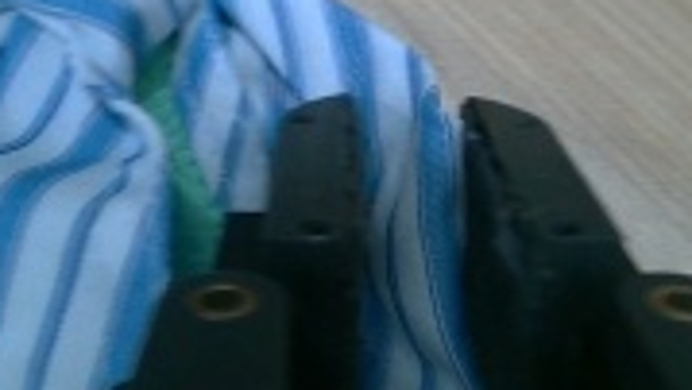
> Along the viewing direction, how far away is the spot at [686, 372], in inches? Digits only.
2.5
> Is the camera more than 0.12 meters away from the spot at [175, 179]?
No.
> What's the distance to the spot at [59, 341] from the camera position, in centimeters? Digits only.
8.5
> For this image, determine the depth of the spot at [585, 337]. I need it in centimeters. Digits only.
7.4
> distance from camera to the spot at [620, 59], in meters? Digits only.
0.114
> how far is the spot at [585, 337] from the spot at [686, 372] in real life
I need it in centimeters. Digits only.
1.2
